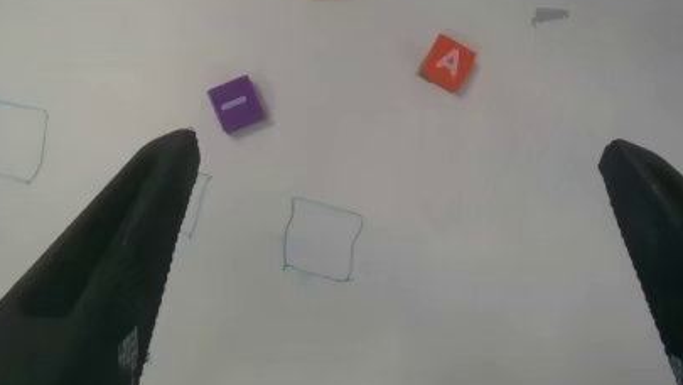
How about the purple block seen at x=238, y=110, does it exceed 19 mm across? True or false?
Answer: True.
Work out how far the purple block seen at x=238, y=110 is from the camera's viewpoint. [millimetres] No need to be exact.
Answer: 367 mm.
